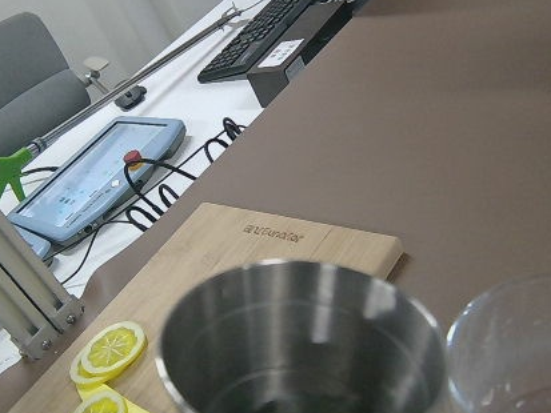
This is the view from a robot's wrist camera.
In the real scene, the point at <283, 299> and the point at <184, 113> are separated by 37.2 in, point to point.
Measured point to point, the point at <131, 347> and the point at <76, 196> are 21.9 in apart.
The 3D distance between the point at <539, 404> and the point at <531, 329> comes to 1.2 in.
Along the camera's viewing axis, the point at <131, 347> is 20.2 in out.
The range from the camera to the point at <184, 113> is 45.5 in.
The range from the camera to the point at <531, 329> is 8.2 in.
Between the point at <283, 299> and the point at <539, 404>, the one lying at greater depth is the point at <283, 299>.
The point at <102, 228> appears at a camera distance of 36.8 in.
